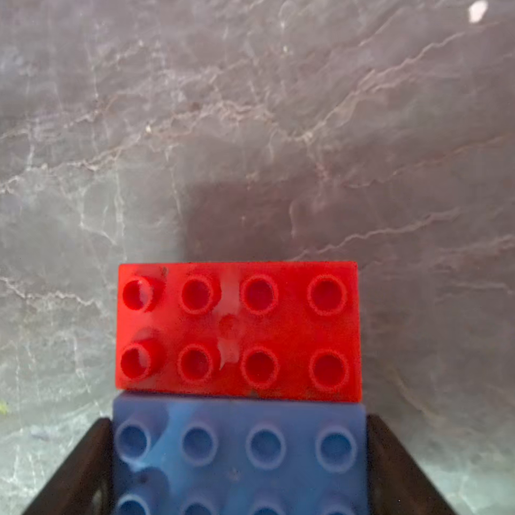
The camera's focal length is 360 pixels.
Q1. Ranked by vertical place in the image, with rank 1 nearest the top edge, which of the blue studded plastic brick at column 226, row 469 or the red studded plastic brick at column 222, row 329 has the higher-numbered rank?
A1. the blue studded plastic brick

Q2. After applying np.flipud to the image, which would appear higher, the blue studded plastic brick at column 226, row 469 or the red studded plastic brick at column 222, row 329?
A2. the blue studded plastic brick

